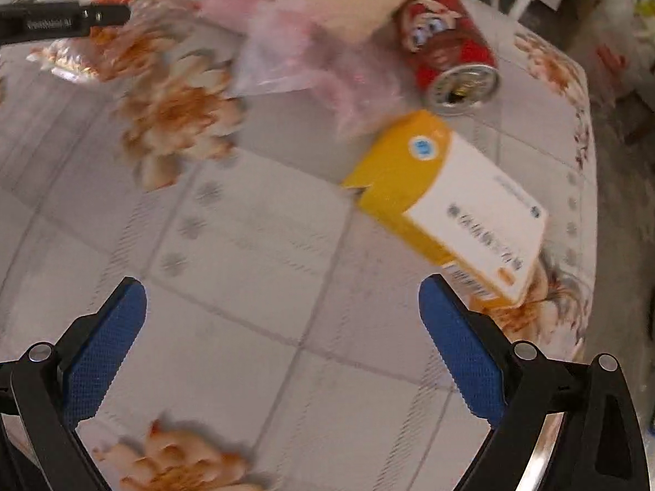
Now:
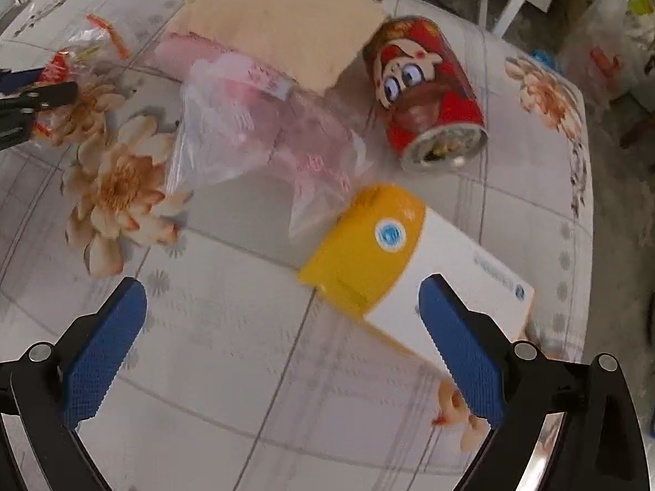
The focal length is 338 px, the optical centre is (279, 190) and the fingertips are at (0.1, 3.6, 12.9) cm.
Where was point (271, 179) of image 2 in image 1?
[316, 105]
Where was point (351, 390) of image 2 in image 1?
[391, 296]
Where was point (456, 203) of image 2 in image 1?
[474, 139]
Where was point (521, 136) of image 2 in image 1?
[528, 96]
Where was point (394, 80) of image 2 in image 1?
[421, 30]
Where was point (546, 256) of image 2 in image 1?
[556, 196]
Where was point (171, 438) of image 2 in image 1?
[213, 350]
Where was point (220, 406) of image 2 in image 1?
[264, 313]
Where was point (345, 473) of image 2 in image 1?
[384, 387]
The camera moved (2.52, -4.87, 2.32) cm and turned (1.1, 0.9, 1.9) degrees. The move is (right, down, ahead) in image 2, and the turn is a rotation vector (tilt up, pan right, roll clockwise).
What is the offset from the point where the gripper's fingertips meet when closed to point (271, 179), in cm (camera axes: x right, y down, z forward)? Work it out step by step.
Same point in image 1: (316, 105)
Lens distortion: small
Corrected for the turn = (316, 105) rotated by (-1.1, -0.9, -1.9) degrees = (308, 111)
Parallax in y = 111 - 179 = -68 px
Pixels from centre = 111 - 190 = -79 px
Depth = (focal length * move down - pixels from centre * move ahead) / parallax = (338 * (-4.87) - (-79) * 2.32) / (-68) = (-1646.06 - (-183.28)) / (-68) = -1462.78 / (-68) = 21.5 cm
Right of the camera = (x - centre x) * depth / focal length = (271 - 279) * 21.5 / 338 = -0.5 cm
Down from the camera = (y - centre y) * depth / focal length = (179 - 190) * 21.5 / 338 = -0.7 cm
Offset = (right, down, depth) - fingertips = (-0.5, -0.7, 21.5) - (0.1, 3.6, 12.9) = (-0.6, -4.3, 8.6) cm
If I closed now, would that point be between the fingertips? no
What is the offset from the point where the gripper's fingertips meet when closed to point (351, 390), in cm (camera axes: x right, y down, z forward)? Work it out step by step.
Same point in image 1: (391, 296)
Lens distortion: too large to triangulate
Depth ~ 15.8 cm
Right of the camera ~ 4.0 cm
Down from the camera ~ 10.9 cm
Offset = (right, down, depth) - fingertips = (4.0, 10.9, 15.8) - (0.1, 3.6, 12.9) = (3.9, 7.3, 2.9) cm
If I closed now, would that point be between the fingertips? no
